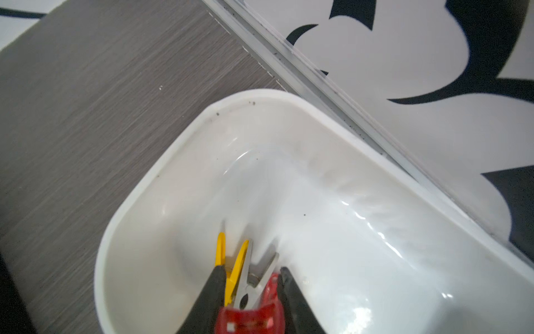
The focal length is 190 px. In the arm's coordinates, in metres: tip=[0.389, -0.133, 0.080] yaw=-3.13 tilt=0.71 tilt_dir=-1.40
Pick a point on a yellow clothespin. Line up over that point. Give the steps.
Yellow clothespin: pixel (237, 269)
Spot straight below the gripper: (268, 252)
Offset right in the picture ≈ -0.022 m
Offset up in the picture ≈ -0.009 m
Picture right, in the arm's axes = (cos(yaw), sin(yaw)) = (cos(-3.13), sin(-3.13)) = (-1.000, -0.012)
Picture up, in the arm's axes = (-sin(yaw), cos(yaw)) = (0.012, -1.000)
Move = offset right × picture right + offset up × picture up = -0.022 × (-1.000, -0.012) + (-0.009) × (0.012, -1.000) = (0.022, 0.009) m
Target = tip + move = (0.389, -0.133) + (0.022, 0.009) = (0.411, -0.124) m
Distance to move = √(0.022² + 0.009²) = 0.024 m
Lined up already (within 0.02 m)? 0.024 ≥ 0.02, so no
